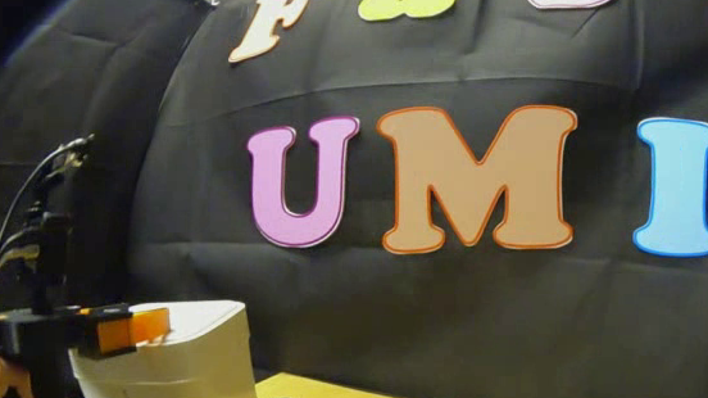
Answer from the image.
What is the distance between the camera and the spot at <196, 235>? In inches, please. 42.5in
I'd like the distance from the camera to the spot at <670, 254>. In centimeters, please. 59.8cm
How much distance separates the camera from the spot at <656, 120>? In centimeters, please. 63.7cm
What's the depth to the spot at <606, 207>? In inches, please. 26.2in
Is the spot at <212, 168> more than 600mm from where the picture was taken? yes
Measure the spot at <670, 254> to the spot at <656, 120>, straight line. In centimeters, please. 29.6cm
